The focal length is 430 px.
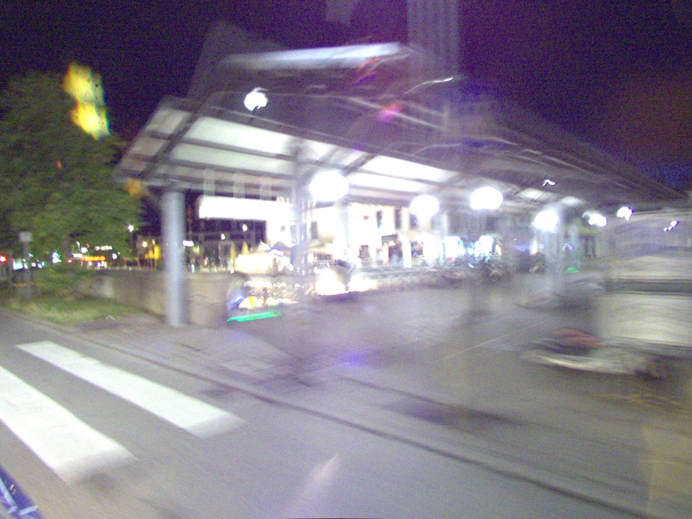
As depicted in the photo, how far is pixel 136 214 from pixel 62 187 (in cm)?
220

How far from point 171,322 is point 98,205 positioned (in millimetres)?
4654

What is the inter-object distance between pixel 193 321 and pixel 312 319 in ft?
8.15

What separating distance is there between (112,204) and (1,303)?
4275mm

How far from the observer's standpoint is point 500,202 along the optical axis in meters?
20.7

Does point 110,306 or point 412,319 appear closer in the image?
point 412,319

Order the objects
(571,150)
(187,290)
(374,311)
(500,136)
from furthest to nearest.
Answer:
(571,150)
(374,311)
(187,290)
(500,136)

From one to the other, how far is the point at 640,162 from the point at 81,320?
10057 millimetres

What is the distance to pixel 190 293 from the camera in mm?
9204

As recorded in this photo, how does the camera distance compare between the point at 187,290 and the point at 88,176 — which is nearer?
the point at 187,290

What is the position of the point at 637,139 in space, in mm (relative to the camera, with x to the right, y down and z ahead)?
(2695, -1080, 4057)

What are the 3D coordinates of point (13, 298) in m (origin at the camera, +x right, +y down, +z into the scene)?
(-10.07, 1.14, 12.82)

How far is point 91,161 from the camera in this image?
13351 mm

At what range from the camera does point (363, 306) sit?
10.8 m

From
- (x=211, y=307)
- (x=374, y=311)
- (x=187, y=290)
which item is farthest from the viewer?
(x=374, y=311)

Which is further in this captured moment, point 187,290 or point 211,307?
point 187,290

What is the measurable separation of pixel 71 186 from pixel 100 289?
12.0 ft

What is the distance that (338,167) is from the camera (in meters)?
13.4

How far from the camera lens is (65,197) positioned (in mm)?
12788

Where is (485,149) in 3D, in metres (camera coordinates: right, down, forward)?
(1.26, -0.96, 3.93)

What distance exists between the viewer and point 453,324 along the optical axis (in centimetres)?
822

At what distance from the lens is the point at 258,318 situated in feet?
29.9

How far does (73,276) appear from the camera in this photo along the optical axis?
12080 mm
